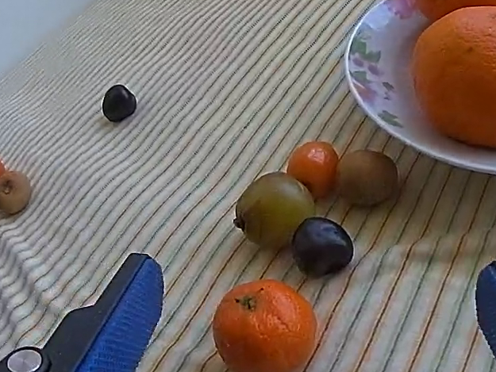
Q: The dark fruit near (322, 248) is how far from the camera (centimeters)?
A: 18.6
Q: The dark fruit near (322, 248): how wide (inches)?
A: 0.9
